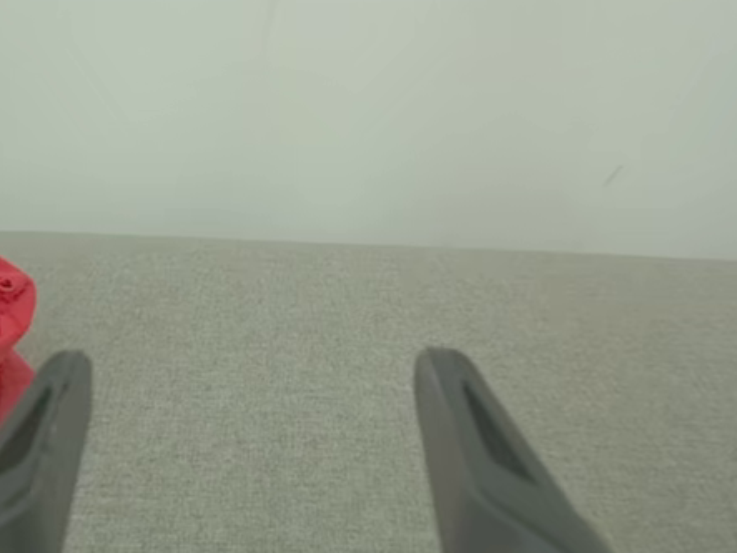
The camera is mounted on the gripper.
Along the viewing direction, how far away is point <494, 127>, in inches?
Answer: 25.1 in.
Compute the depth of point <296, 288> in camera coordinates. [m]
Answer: 0.416 m.
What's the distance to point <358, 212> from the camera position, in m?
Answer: 0.651 m.
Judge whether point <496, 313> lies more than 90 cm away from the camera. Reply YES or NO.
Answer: NO.
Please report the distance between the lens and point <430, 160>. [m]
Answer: 0.640 m.
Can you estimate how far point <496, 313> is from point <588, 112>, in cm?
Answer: 28.8 cm.
